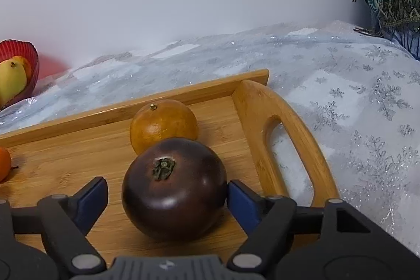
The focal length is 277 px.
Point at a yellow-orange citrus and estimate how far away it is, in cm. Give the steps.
Pixel: (163, 124)
Edge pixels: (129, 133), (194, 115)
Apparent span = √((194 - 129)² + (133 - 115)²) = 67 px
Real span ≈ 5.1 cm
Distance = focal length · real span / apparent span = 277 · 5.1 / 67 = 21.1 cm
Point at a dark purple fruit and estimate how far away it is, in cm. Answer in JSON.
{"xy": [175, 191], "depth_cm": 14.3}
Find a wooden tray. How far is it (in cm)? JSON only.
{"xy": [67, 154], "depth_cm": 27.0}
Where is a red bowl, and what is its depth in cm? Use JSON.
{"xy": [30, 58], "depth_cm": 51.6}
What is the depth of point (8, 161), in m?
0.262
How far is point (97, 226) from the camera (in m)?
0.187
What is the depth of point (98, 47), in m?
0.612
